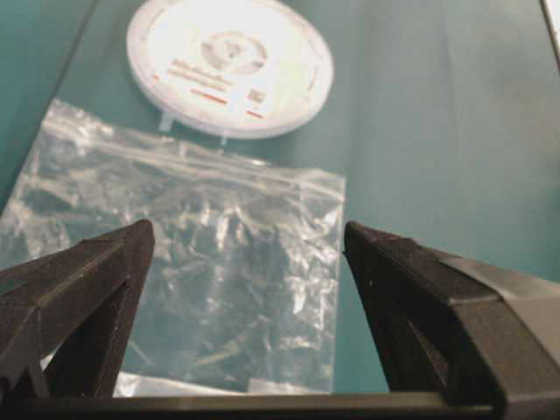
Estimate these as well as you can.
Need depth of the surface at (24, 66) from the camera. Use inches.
~16.9 inches
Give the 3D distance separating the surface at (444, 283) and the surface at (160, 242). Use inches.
~11.5 inches
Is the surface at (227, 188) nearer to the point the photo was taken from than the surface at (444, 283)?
nope
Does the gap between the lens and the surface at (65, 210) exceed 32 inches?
nope
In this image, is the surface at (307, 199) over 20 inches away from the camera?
nope
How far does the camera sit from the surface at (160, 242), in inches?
~14.6 inches
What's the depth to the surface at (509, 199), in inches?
~18.4 inches
